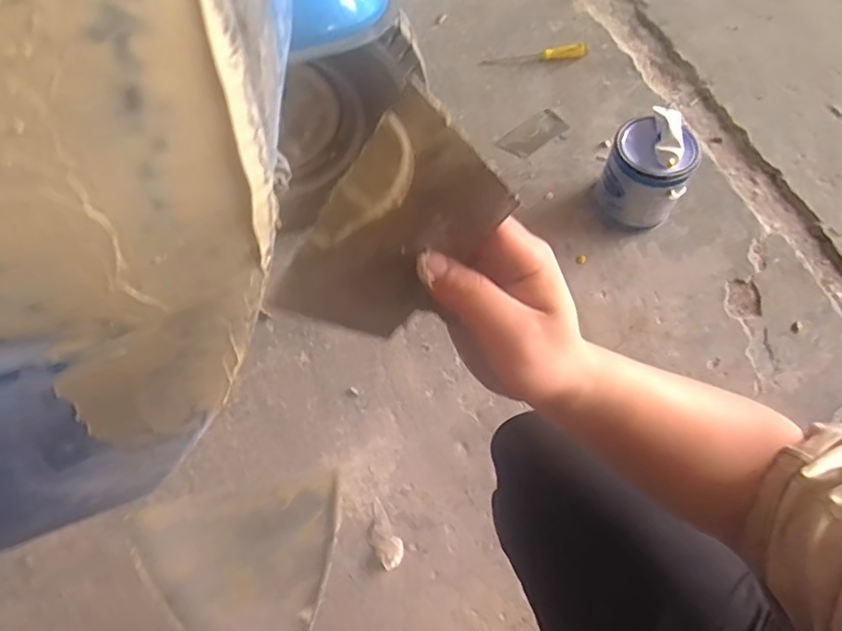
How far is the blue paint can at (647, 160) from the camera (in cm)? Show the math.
Opposite edges: (675, 110), (620, 226)
Actual size ≈ 25.1 cm
Size in the image = √((675 - 620)² + (226 - 110)²) = 128 px
Focal length ≈ 570 px
Depth = focal length · actual size / size in the image = 570 · 25.1 / 128 = 111.8 cm
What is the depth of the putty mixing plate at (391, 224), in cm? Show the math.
Opposite edges: (431, 95), (270, 310)
Actual size ≈ 12.8 cm
Size in the image = √((431 - 270)² + (310 - 95)²) = 269 px
Depth = focal length · actual size / size in the image = 570 · 12.8 / 269 = 27.1 cm
